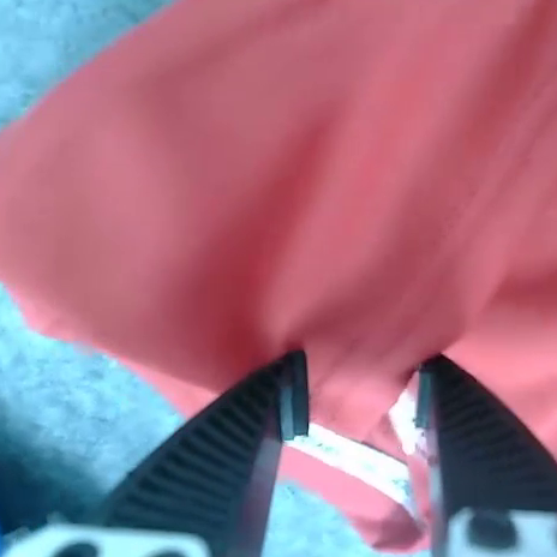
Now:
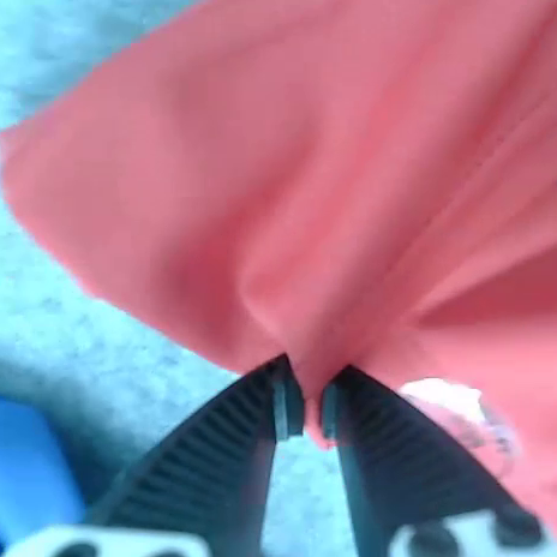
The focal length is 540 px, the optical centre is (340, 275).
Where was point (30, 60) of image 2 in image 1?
out of view
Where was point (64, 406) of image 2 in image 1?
out of view
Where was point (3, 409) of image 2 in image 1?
out of view
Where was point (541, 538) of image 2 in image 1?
on the gripper
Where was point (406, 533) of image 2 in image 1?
on the gripper
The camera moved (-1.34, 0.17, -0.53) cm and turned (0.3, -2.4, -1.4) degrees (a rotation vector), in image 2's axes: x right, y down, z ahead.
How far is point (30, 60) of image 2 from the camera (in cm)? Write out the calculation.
In image 1: out of view, so can't triangulate
Estimated depth: about 14.1 cm
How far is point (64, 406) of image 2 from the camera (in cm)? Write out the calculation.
In image 1: out of view, so can't triangulate
Estimated depth: about 18.1 cm
